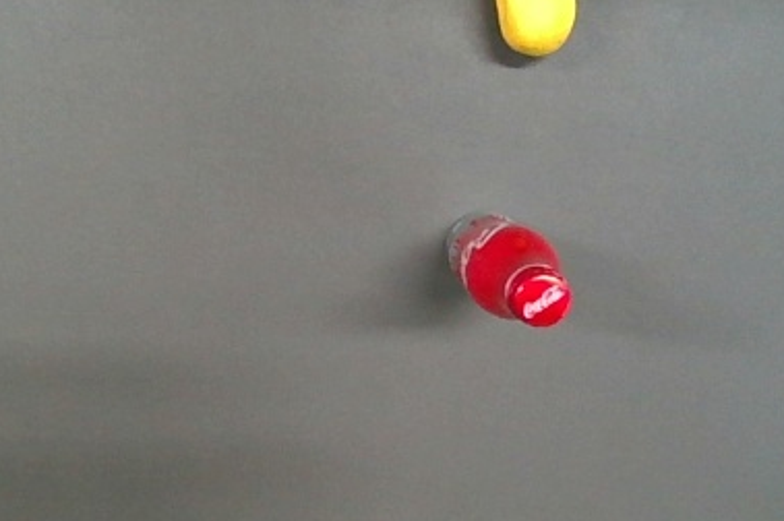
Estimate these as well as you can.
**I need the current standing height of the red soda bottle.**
As it sits, the red soda bottle is 187 millimetres tall.

